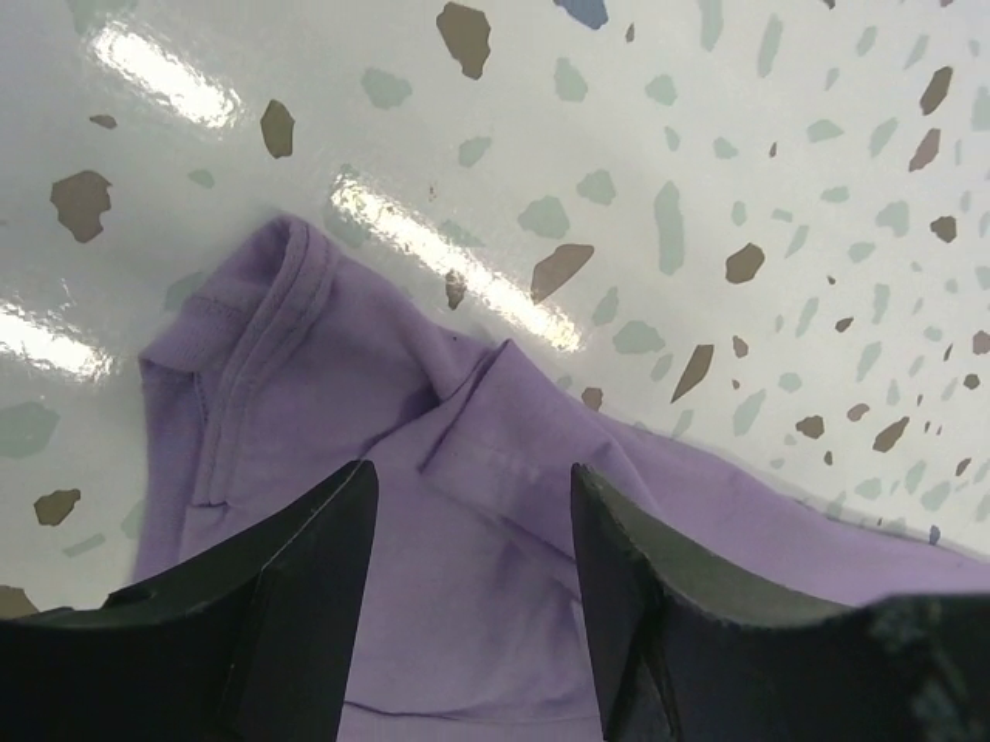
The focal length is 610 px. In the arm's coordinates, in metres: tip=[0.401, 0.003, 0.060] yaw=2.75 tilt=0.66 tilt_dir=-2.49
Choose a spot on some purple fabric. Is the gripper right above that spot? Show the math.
Purple fabric: at (297, 367)
Going straight down, the gripper lands at: (425, 417)
Gap right in the image ≈ -0.036 m
Gap up in the image ≈ 0.020 m
Image right, in the arm's axes = (cos(yaw), sin(yaw)) = (cos(2.75), sin(2.75)) = (-0.924, 0.382)
Image up, in the arm's axes = (-sin(yaw), cos(yaw)) = (-0.382, -0.924)
Move = gap right · image right + gap up · image up = -0.036 · (-0.924, 0.382) + 0.020 · (-0.382, -0.924) = (0.026, -0.032) m
New position = tip + move = (0.401, 0.003) + (0.026, -0.032) = (0.427, -0.029) m
Length of the move = √(0.026² + (-0.032)²) = 0.041 m
Lined up (within 0.02 m)? 0.041 ≥ 0.02, so no
